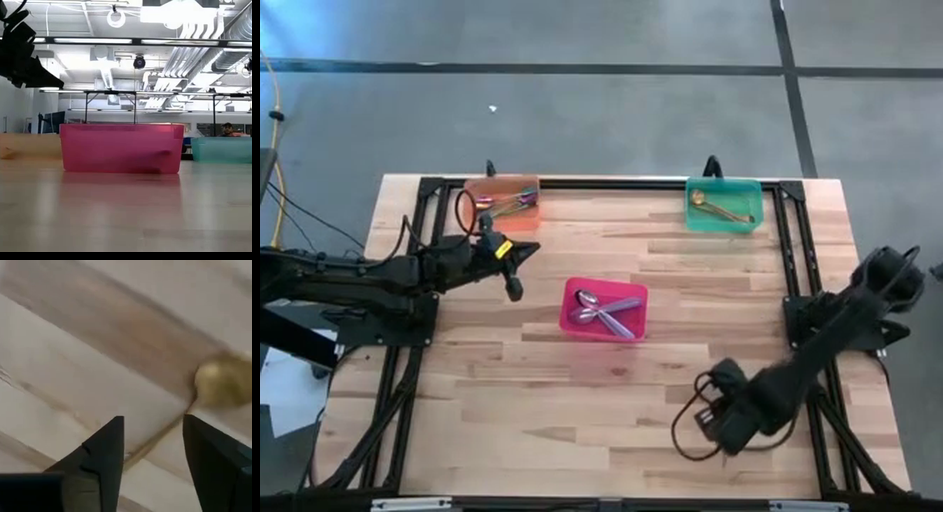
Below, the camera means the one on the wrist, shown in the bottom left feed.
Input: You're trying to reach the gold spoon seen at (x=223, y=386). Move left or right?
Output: right
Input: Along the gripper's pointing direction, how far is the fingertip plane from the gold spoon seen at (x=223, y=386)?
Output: 0.044 m
